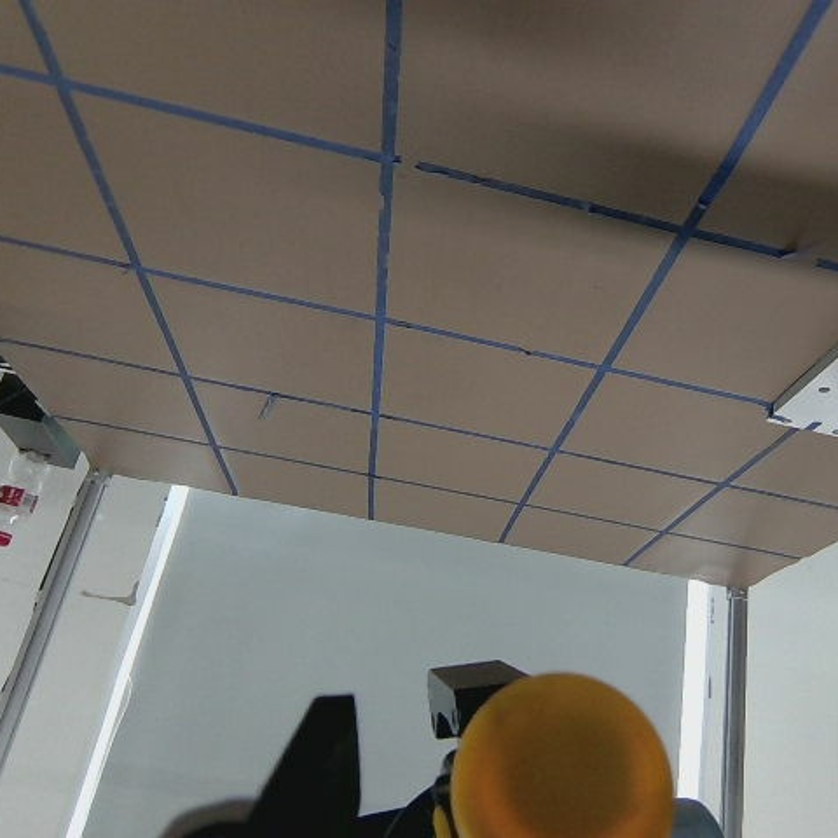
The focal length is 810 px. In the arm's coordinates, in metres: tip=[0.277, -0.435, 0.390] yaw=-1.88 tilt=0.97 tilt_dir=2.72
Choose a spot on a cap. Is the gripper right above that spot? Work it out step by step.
Cap: pixel (564, 762)
Spot straight below the gripper: above the picture
Error right in the picture ≈ -0.005 m
Error up in the picture ≈ -0.017 m
Picture right, in the arm's axes = (cos(yaw), sin(yaw)) = (cos(-1.88), sin(-1.88)) = (-0.304, -0.953)
Picture up, in the arm's axes = (-sin(yaw), cos(yaw)) = (0.953, -0.304)
Move = error right · picture right + error up · picture up = -0.005 · (-0.304, -0.953) + (-0.017) · (0.953, -0.304) = (-0.015, 0.010) m
Goal = tip + move = (0.277, -0.435) + (-0.015, 0.010) = (0.262, -0.425) m
Distance to move = √((-0.015)² + 0.010²) = 0.018 m
Lined up (within 0.02 m)? 0.018 < 0.02, so yes
